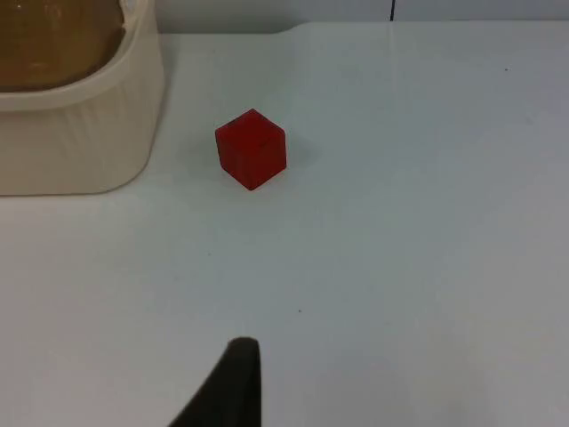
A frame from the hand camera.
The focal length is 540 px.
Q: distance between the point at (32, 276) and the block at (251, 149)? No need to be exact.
223 mm.
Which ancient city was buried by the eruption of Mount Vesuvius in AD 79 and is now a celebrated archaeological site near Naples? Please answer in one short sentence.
The city was Pompeii.
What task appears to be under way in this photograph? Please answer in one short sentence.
A gripper appears to be engaged in picking up or placing a red block on a table.
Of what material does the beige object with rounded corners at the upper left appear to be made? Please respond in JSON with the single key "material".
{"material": "plastic"}
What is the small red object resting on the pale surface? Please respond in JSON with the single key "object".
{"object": "cube-shaped block"}
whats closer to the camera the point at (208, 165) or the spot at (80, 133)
The spot at (80, 133).
